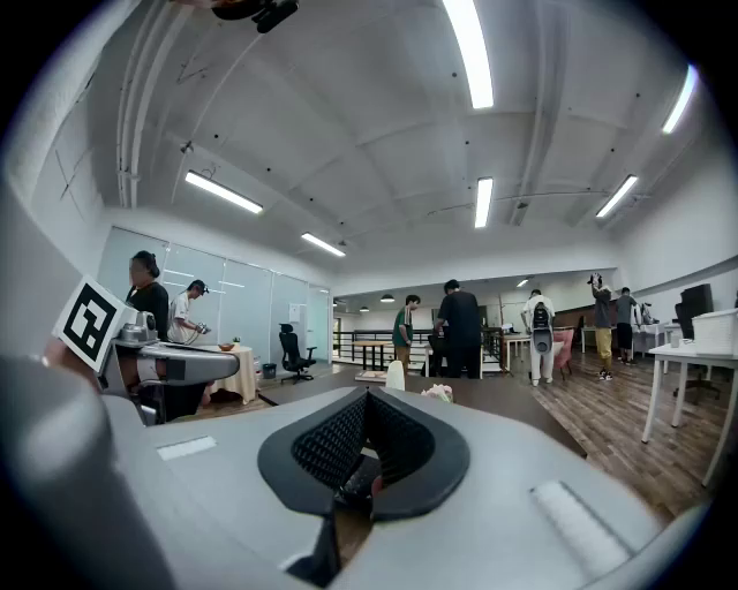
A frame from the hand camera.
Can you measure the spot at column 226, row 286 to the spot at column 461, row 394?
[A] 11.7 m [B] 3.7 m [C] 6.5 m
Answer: B
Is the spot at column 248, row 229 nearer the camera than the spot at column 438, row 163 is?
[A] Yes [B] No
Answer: B
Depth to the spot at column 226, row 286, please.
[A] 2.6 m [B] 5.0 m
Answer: A
